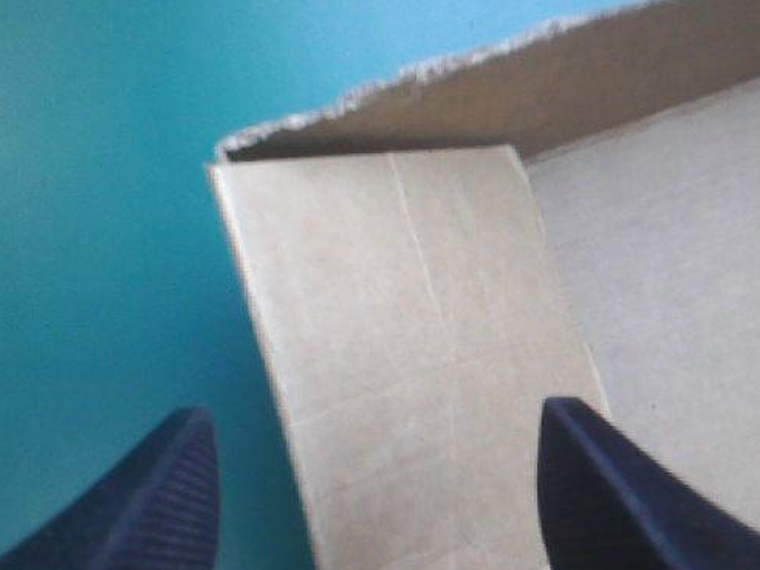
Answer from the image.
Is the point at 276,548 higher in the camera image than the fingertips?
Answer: No
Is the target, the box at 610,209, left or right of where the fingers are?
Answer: Right
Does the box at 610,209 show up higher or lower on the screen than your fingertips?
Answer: Higher
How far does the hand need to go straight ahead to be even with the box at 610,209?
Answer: 13.3 centimeters
